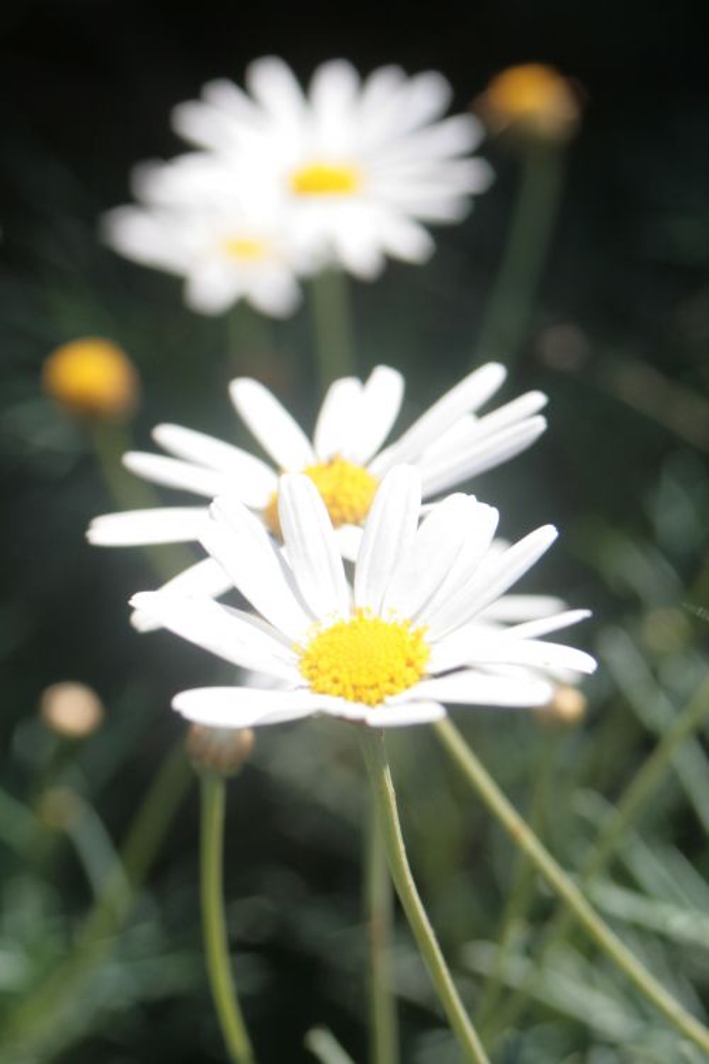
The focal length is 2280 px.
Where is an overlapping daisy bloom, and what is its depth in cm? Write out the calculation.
Position in the image: (322, 457)
Opposite edges: (92, 521), (543, 402)
Size in the image = √((543 - 92)² + (521 - 402)²) = 466 px
True size ≈ 5.5 cm
Distance = focal length × true size / size in the image = 2280 × 5.5 / 466 = 26.9 cm
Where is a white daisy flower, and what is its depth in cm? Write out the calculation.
Position in the image: (370, 619)
Opposite edges: (132, 602), (583, 614)
Size in the image = √((583 - 132)² + (614 - 602)²) = 451 px
True size ≈ 4.7 cm
Distance = focal length × true size / size in the image = 2280 × 4.7 / 451 = 23.8 cm
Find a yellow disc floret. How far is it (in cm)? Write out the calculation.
Position in the image: (365, 658)
Opposite edges: (299, 666), (428, 650)
Size in the image = √((428 - 299)² + (666 - 650)²) = 130 px
True size ≈ 1.3 cm
Distance = focal length × true size / size in the image = 2280 × 1.3 / 130 = 22.8 cm
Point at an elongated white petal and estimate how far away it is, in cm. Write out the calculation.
Position in the image: (220, 632)
Opposite edges: (134, 595), (297, 670)
Size in the image = √((297 - 134)² + (670 - 595)²) = 179 px
True size ≈ 1.8 cm
Distance = focal length × true size / size in the image = 2280 × 1.8 / 179 = 22.9 cm
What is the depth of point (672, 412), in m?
0.394
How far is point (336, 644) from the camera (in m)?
0.238
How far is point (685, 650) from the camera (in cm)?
35.1
